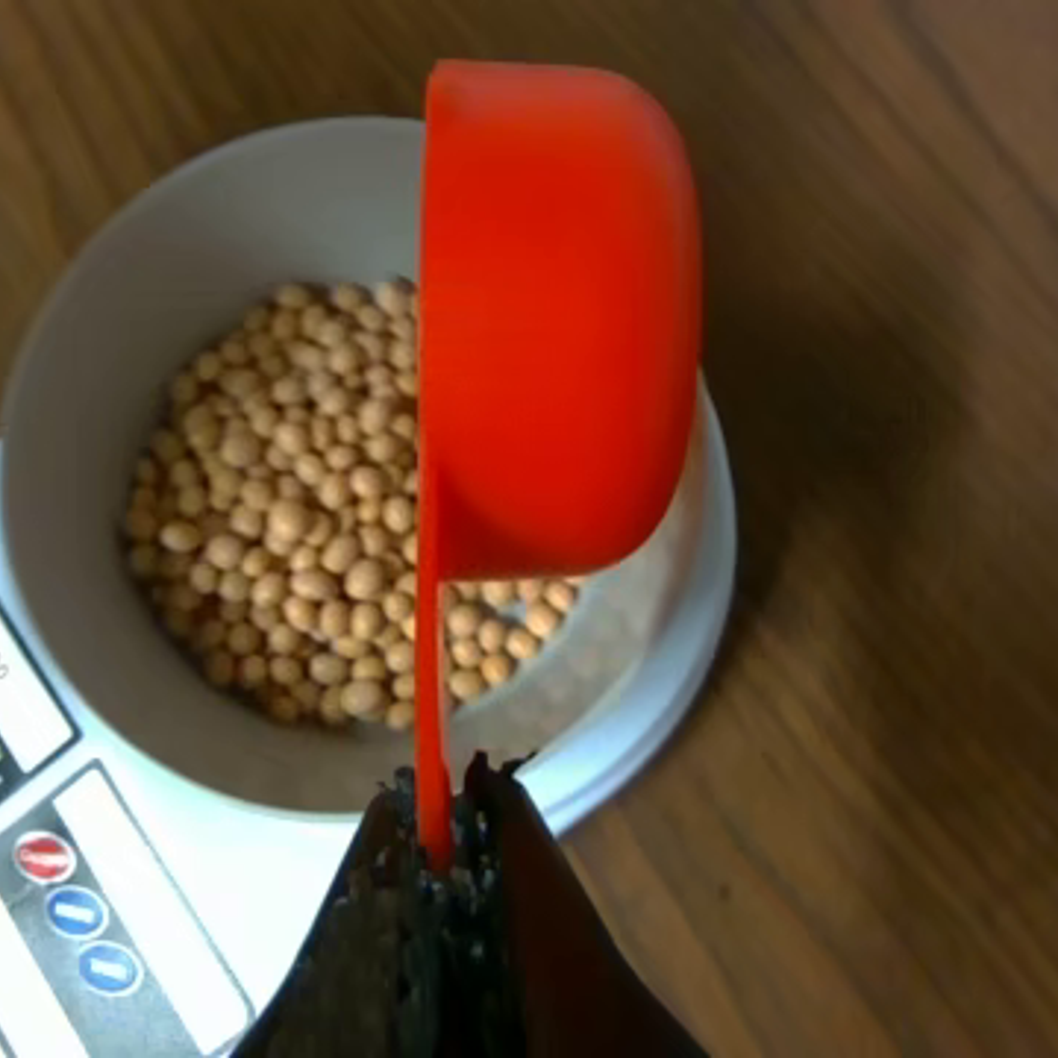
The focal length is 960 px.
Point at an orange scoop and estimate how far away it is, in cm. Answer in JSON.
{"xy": [559, 210], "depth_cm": 9.6}
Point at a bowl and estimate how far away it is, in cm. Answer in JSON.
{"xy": [292, 207], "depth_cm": 18.1}
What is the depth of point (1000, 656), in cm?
21.9
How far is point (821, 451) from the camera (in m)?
0.232
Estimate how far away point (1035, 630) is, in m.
0.219
